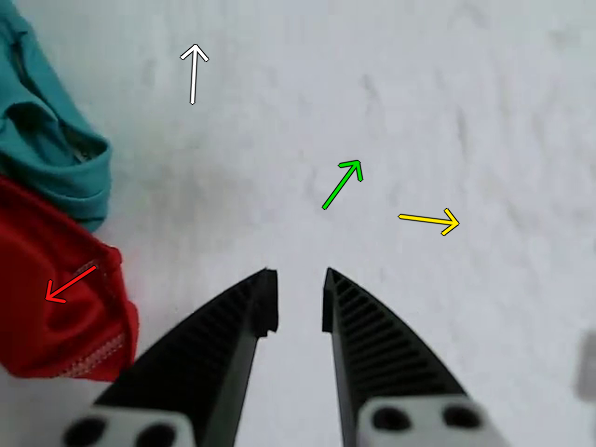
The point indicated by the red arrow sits fifteen centimetres from the camera.
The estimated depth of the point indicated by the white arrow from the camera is seventeen centimetres.
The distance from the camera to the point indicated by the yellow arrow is seventeen centimetres.
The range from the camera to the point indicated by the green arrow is seventeen centimetres.
